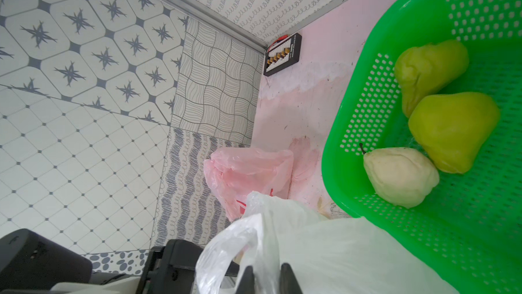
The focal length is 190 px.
Which direction and how far sideways to align the fingertips with the green basket at 473,230?
The side-to-side move that centers the gripper on the green basket at 473,230 is 242mm right.
Say whether the arm needs to shift left or right to align with the pink bag at 241,170.
Relative to the gripper, the pink bag at 241,170 is on the left.
Compute the distance along the gripper's forward axis from the finger tips to the pink bag at 241,170.
In the gripper's forward direction, the gap from the tips to the pink bag at 241,170 measures 305mm.
What's the depth to the green basket at 473,230?
The z-distance from the camera to the green basket at 473,230 is 225mm.
